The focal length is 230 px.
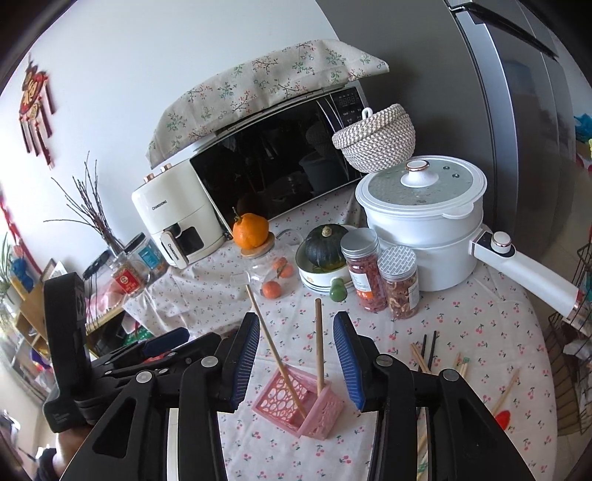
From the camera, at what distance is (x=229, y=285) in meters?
0.681

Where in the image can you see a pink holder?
[300,403]

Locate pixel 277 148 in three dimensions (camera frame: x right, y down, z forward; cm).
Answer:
(-4.8, -26.1, 48.6)

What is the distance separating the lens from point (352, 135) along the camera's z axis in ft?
1.139

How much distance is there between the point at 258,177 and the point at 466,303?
51.3 cm

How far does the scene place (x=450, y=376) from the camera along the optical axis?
0.065 m

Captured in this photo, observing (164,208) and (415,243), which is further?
(164,208)

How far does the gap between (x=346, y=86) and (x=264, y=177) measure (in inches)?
12.44

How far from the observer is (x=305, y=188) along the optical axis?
557 mm

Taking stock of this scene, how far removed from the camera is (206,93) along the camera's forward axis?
366mm

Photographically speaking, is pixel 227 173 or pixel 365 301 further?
pixel 227 173

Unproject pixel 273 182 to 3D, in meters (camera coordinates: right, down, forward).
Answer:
(-0.060, -0.189, 0.531)

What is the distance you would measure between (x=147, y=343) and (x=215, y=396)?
7.46 inches

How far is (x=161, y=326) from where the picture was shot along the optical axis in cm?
71.4

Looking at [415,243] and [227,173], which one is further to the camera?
[227,173]

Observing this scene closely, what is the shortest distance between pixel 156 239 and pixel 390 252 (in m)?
0.640

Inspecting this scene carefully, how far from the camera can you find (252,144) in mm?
467

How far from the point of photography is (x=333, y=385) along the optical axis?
12.38 inches
